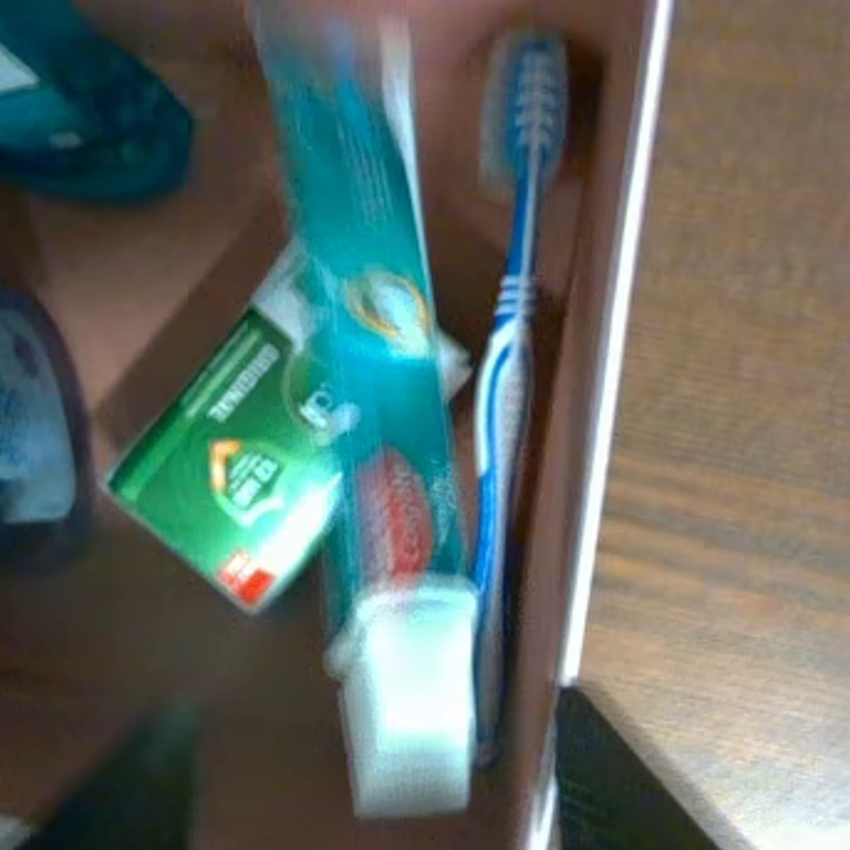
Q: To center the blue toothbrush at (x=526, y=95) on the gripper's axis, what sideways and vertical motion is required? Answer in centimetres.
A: Move the gripper 4.6 centimetres to the right and 6.7 centimetres up.
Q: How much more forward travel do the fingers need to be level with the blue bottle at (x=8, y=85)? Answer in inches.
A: Looks like 4.4 inches.
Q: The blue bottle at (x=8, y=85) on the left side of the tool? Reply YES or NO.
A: YES
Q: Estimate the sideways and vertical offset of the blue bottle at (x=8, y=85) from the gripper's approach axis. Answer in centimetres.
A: The alignment correction needed for the blue bottle at (x=8, y=85) in the end effector's frame is 7.0 centimetres to the left and 7.0 centimetres up.
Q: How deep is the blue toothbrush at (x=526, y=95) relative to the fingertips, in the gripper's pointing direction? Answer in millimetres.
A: About 146 millimetres, forward only.
